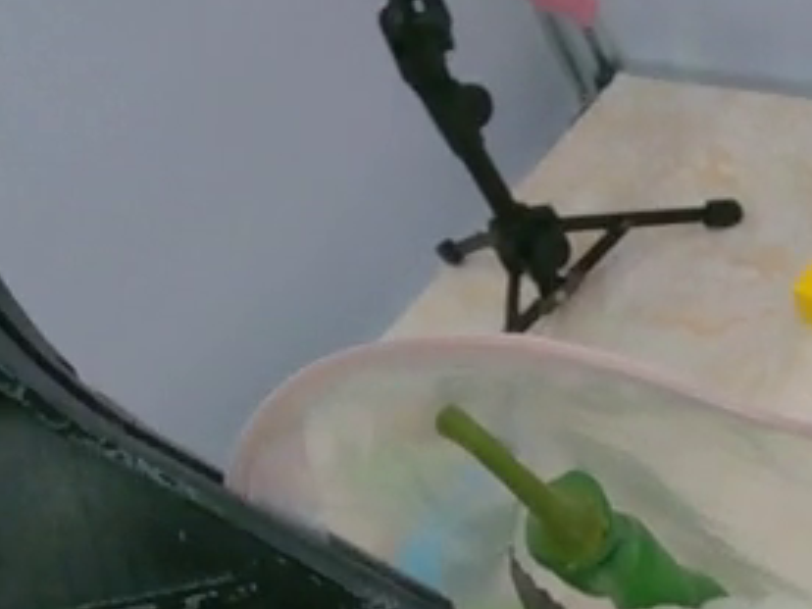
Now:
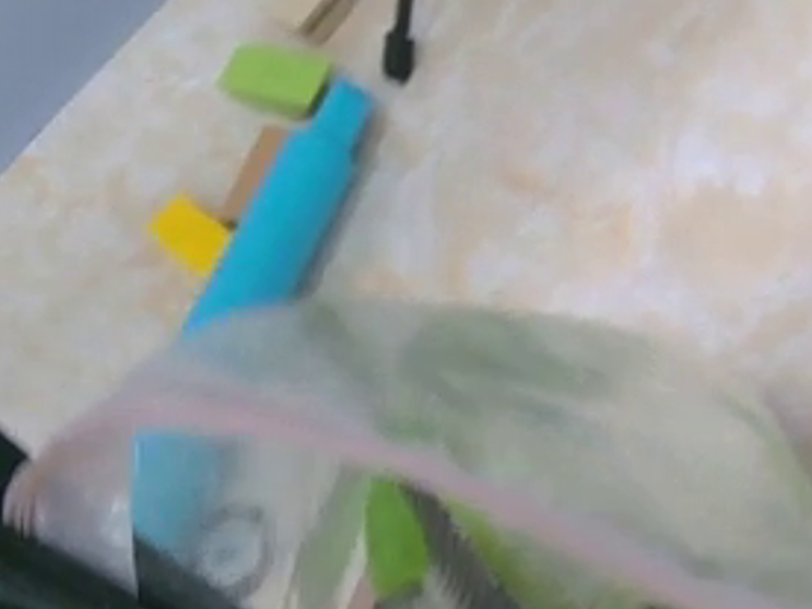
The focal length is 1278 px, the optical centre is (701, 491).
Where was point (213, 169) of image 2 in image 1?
hidden
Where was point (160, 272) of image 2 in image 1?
out of view
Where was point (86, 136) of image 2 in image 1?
hidden
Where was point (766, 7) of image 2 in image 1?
out of view
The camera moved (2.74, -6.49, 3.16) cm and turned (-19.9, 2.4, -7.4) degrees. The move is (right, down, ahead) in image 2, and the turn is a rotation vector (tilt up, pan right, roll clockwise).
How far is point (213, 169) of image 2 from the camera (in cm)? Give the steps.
In image 1: hidden, so can't triangulate
Depth ≈ 59.3 cm
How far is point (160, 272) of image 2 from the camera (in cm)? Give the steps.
In image 1: out of view, so can't triangulate
Depth ≈ 57.9 cm
